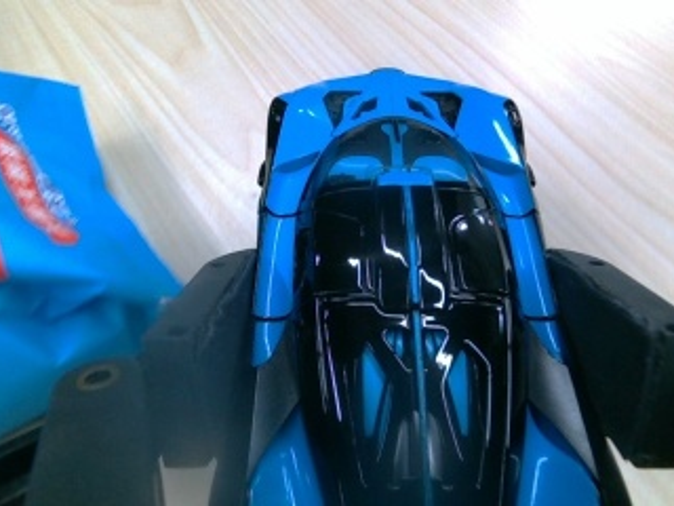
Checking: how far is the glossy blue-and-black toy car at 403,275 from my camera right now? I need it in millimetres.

Its depth is about 78 millimetres.

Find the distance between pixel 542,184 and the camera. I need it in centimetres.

About 19.5 centimetres from the camera.

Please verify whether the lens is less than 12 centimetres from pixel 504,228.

yep

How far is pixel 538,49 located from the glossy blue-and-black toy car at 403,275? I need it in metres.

Estimated: 0.211 metres.

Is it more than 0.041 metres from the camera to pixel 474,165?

yep

